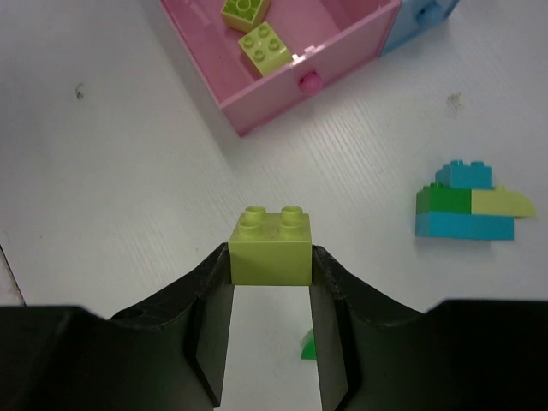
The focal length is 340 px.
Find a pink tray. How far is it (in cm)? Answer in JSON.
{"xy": [320, 27], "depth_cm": 31.1}
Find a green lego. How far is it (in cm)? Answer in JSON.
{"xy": [269, 244], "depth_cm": 12.4}
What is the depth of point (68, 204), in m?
0.32
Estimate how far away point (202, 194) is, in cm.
31.0
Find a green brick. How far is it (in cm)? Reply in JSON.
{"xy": [437, 197], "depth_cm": 26.0}
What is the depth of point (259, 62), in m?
0.29
